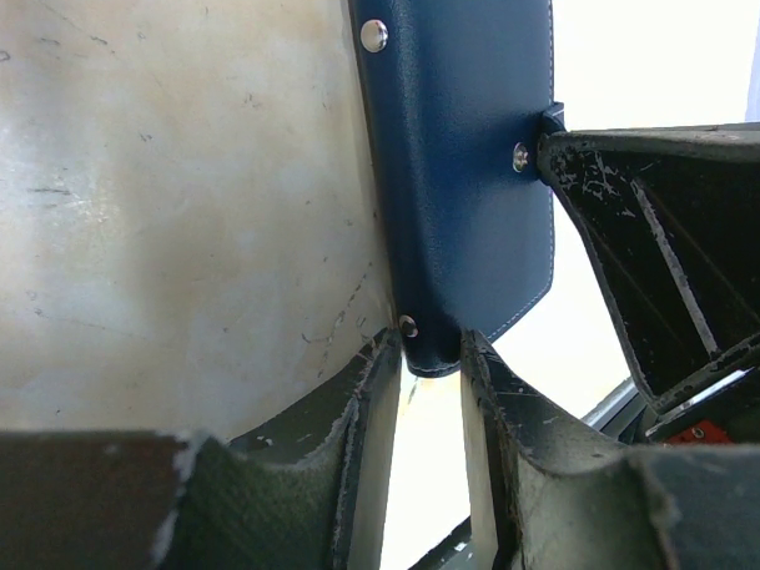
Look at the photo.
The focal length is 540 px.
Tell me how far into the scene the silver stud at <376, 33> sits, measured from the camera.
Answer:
0.118 m
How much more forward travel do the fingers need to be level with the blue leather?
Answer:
0.041 m
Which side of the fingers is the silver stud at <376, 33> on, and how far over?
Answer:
left 0.010 m
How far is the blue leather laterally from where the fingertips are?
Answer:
right 0.008 m
